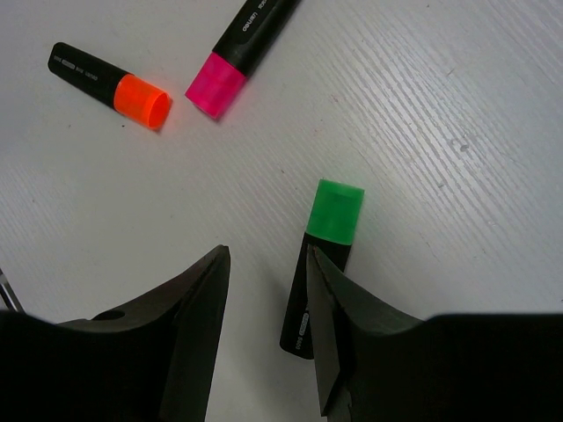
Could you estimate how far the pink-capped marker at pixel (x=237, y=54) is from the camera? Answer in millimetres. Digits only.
204

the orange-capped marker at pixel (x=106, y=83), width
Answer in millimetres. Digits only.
26

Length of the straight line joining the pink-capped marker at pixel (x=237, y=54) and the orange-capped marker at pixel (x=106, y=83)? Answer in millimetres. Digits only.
96

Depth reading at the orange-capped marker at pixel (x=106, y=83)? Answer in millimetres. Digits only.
231

